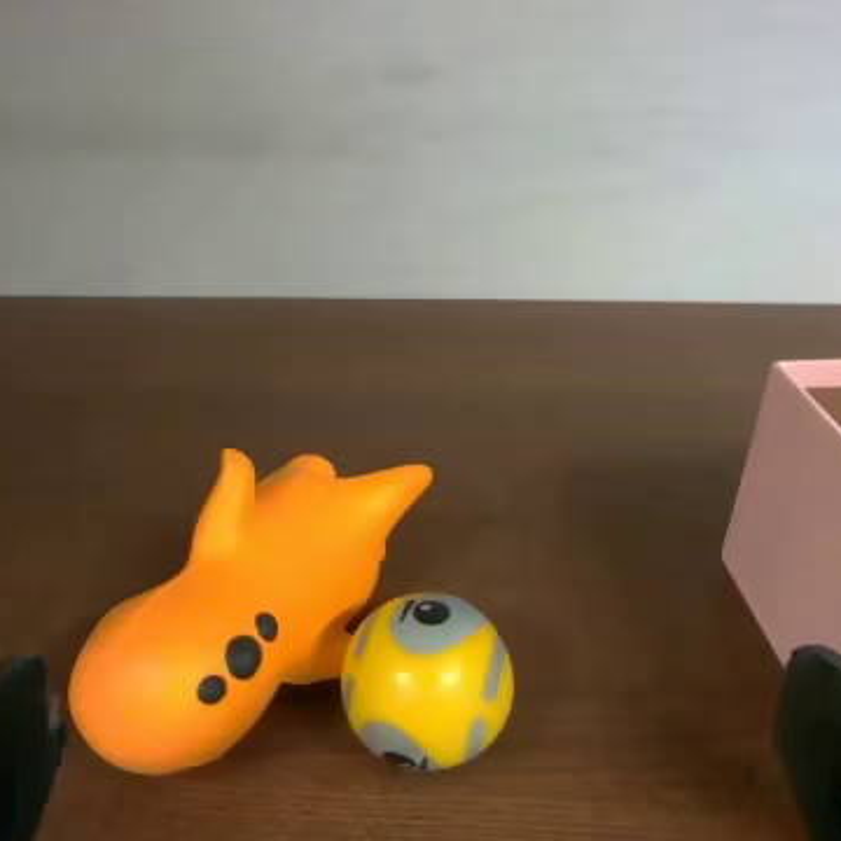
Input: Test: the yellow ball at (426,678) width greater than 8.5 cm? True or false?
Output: false
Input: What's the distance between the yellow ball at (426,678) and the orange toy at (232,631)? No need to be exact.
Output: approx. 7 cm
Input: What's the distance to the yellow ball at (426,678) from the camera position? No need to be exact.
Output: approx. 23 cm
